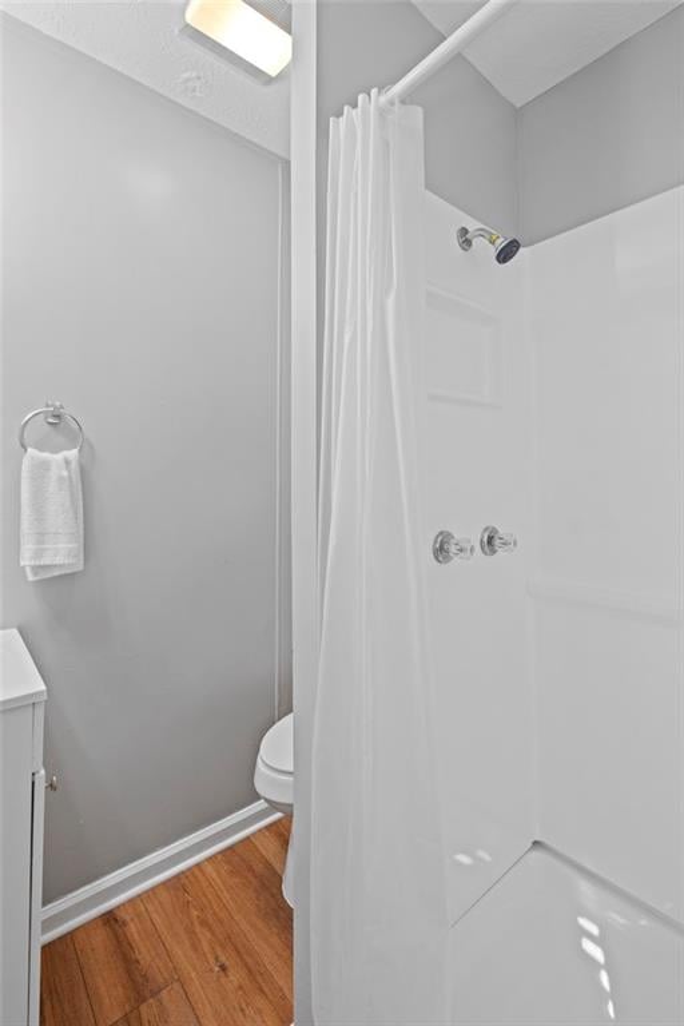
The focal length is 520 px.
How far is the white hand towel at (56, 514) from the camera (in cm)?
146.6
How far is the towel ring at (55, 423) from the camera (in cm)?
152.7
